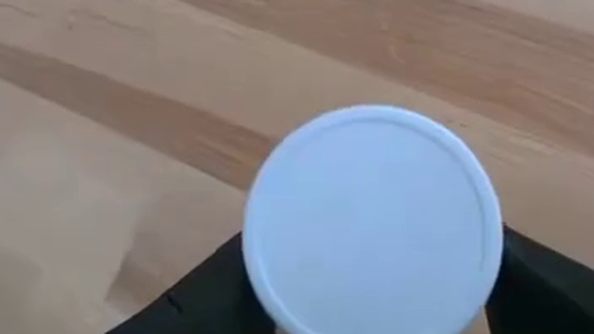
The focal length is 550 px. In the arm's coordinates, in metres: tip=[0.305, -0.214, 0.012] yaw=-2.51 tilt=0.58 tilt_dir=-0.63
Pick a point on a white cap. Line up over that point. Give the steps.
White cap: at (370, 241)
Going straight down, the gripper lands at: (387, 243)
Error right in the image ≈ 0.001 m
Error up in the image ≈ -0.001 m
Image right, in the arm's axes = (cos(yaw), sin(yaw)) = (cos(-2.51), sin(-2.51)) = (-0.807, -0.590)
Image up, in the arm's axes = (-sin(yaw), cos(yaw)) = (0.590, -0.807)
Move = error right * image right + error up * image up = 0.001 * (-0.807, -0.590) + (-0.001) * (0.590, -0.807) = (-0.001, 0.000) m
New position = tip + move = (0.305, -0.214) + (-0.001, 0.000) = (0.304, -0.214) m
Length of the move = sqrt((-0.001)^2 + 0.000^2) = 0.001 m
Lined up already (within 0.02 m)? 0.001 < 0.02, so yes
